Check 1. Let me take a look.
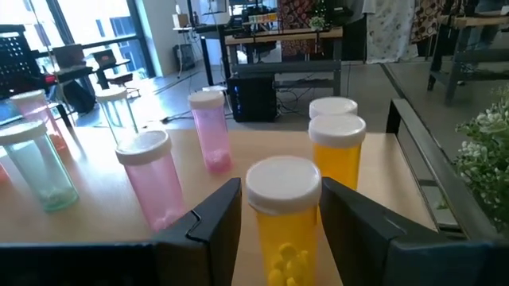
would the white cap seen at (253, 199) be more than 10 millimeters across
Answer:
Yes.
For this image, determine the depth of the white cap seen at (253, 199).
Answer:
Approximately 86 millimeters.
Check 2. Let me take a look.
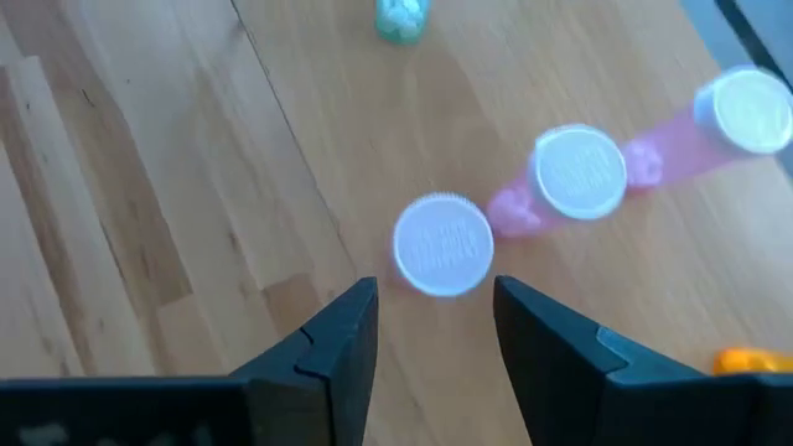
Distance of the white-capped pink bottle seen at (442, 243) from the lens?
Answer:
Approximately 112 millimeters.
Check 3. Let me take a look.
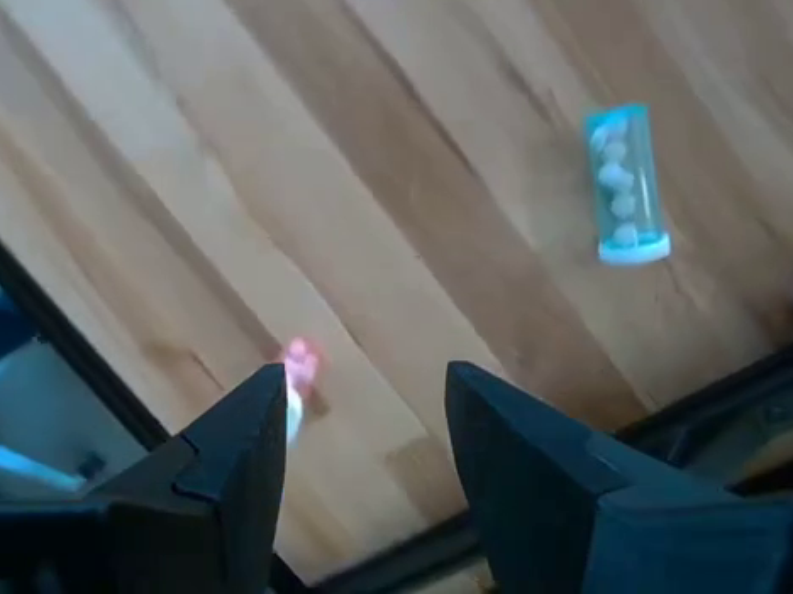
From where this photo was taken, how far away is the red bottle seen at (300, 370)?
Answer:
Approximately 299 millimeters.
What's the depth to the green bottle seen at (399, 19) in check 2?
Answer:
Approximately 172 millimeters.
